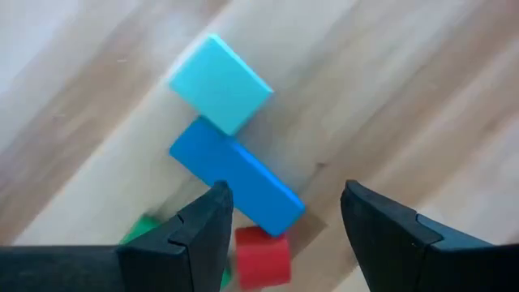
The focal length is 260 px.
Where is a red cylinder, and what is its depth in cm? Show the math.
Pixel: (262, 250)
Edges: (237, 259), (288, 253)
Size in pixels = sqrt((288 - 237)**2 + (259 - 253)**2) = 51 px
Physical size ~ 2.9 cm
Distance = focal length * physical size / size in pixels = 260 * 2.9 / 51 = 14.8 cm
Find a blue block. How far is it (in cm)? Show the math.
Pixel: (206, 150)
Edges: (183, 132), (294, 220)
Size in pixels = sqrt((294 - 183)**2 + (220 - 132)**2) = 142 px
Physical size ~ 7.3 cm
Distance = focal length * physical size / size in pixels = 260 * 7.3 / 142 = 13.4 cm
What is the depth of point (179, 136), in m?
0.122
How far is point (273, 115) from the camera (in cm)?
14.1
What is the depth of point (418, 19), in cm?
14.2
